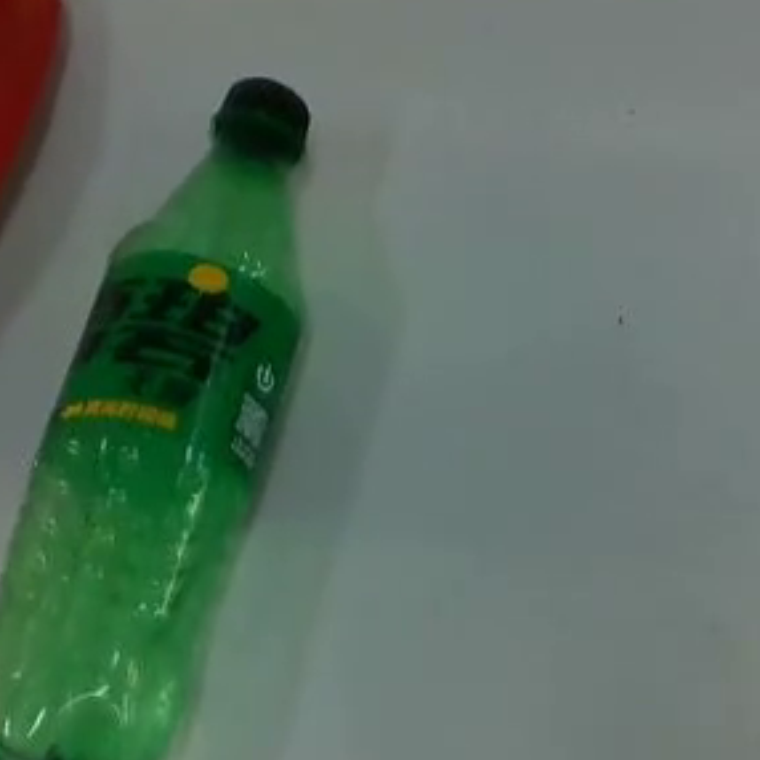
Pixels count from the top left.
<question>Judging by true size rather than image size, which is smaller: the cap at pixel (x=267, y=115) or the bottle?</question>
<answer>The cap</answer>
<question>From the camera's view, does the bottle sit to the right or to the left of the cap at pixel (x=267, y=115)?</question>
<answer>Left</answer>
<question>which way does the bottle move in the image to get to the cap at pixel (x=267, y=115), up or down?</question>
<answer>Up</answer>
